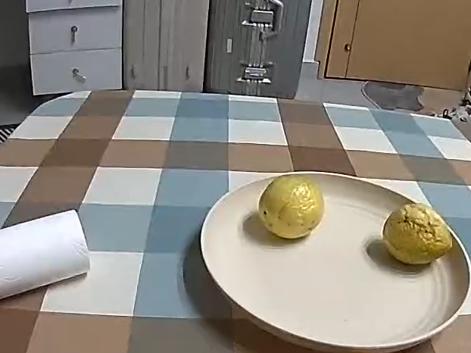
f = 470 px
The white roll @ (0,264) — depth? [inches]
Estimated at 10.0 in.
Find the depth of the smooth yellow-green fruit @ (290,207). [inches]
I'd say 13.6 in.
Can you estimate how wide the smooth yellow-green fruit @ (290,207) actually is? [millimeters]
I'd estimate 49 mm.
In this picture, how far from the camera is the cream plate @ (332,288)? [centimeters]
Estimated at 33.1 cm.
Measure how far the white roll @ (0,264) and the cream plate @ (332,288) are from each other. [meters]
~0.230 m
